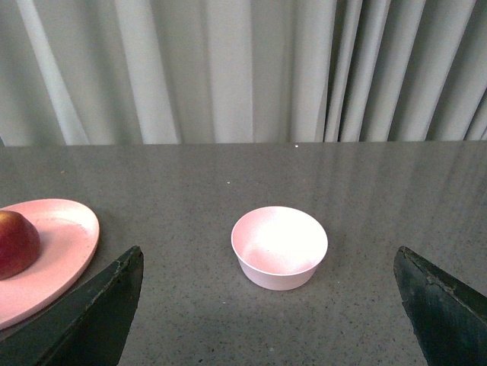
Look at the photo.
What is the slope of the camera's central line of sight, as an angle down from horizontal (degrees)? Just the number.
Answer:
32
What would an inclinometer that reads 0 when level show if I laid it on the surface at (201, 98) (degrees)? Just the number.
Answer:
87
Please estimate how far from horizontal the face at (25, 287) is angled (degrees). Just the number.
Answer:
1
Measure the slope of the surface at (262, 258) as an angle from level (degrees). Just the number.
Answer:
2
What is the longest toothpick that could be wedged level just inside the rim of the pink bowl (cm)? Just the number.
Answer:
12.1
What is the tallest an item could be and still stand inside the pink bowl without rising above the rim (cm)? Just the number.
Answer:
3.8
